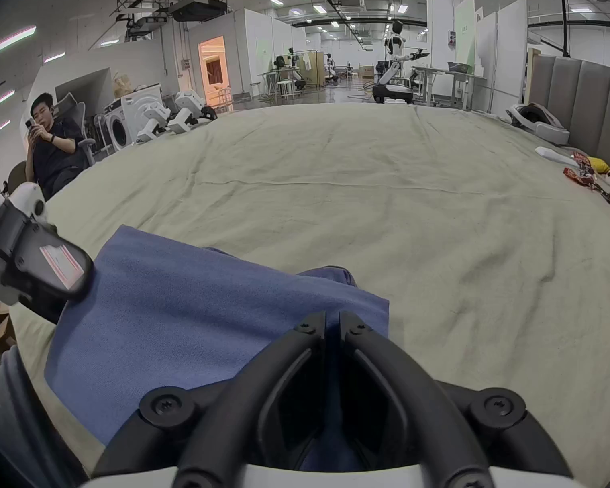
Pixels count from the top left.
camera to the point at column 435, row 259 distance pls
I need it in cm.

17.2

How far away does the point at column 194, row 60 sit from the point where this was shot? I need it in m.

5.240

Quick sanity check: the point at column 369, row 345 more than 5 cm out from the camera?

Yes.

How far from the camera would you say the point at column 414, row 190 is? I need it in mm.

254

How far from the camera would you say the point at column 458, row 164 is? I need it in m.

0.301

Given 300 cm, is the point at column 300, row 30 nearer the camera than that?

No.

